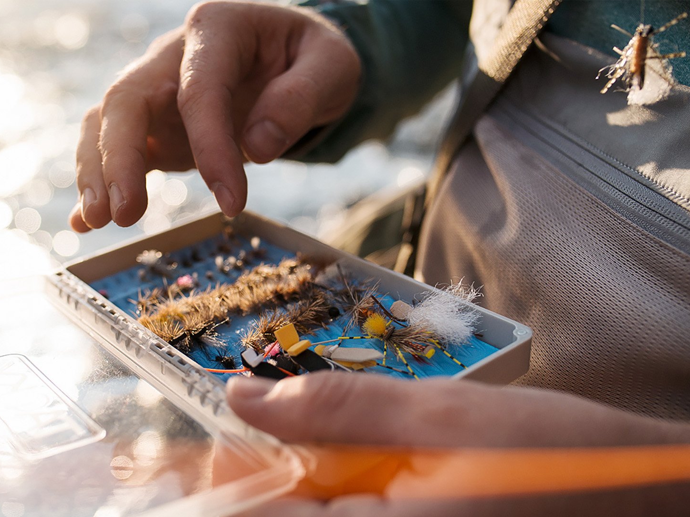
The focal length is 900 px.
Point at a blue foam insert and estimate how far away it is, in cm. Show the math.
Position in the image: (236, 325)
Endpoints: (94, 282), (492, 353)
Span in the image = √((492 − 94)² + (353 − 282)²) = 404 px
Actual span ≈ 12.6 cm
Depth = focal length × actual span / span in the image = 900 × 12.6 / 404 = 28.1 cm
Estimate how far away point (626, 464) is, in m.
0.185
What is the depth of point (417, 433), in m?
0.186
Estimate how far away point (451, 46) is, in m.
0.377
